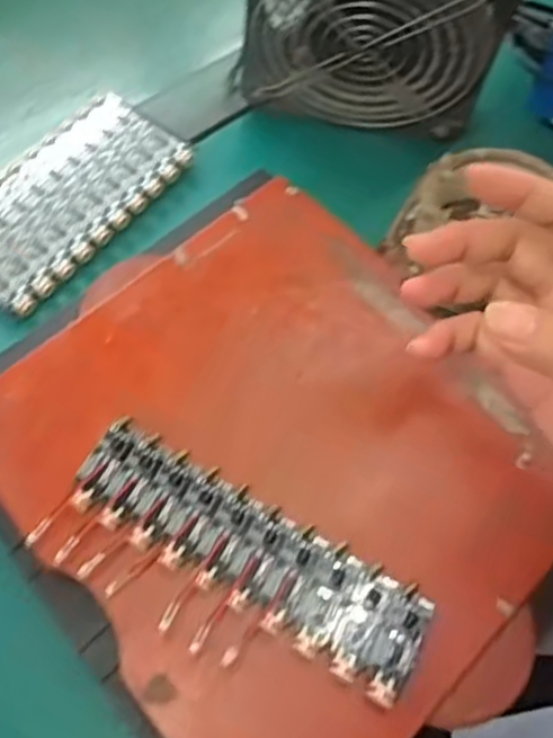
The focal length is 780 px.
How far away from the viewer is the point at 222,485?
0.370m

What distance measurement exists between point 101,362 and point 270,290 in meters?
0.097

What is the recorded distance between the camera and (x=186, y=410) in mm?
387

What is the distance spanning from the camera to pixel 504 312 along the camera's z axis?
0.953 feet

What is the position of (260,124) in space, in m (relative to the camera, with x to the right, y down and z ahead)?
(-0.010, -0.169, 0.521)

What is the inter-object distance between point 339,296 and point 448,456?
94 mm

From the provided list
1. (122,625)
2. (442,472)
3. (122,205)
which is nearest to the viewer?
(122,625)

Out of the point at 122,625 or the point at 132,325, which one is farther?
the point at 132,325

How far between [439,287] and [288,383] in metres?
0.095

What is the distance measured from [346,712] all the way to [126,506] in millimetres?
118

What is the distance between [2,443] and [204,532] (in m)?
0.103

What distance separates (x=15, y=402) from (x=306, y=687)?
0.177 meters

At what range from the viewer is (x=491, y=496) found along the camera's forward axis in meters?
0.390

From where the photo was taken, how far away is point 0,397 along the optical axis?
15.04 inches

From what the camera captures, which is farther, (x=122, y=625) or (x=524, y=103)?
(x=524, y=103)

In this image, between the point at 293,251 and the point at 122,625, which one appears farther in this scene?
the point at 293,251

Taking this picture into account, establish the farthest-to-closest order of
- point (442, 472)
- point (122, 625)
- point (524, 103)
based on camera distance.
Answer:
point (524, 103) → point (442, 472) → point (122, 625)

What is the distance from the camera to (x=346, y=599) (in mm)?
357

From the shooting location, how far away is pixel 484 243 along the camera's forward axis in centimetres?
33.2

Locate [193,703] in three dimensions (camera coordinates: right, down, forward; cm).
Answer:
(-3.5, 12.7, 33.9)

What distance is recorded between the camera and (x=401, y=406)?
41.0cm

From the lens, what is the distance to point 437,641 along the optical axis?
0.362 m

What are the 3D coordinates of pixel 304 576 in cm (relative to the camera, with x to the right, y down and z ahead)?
(1.0, 8.3, 35.8)
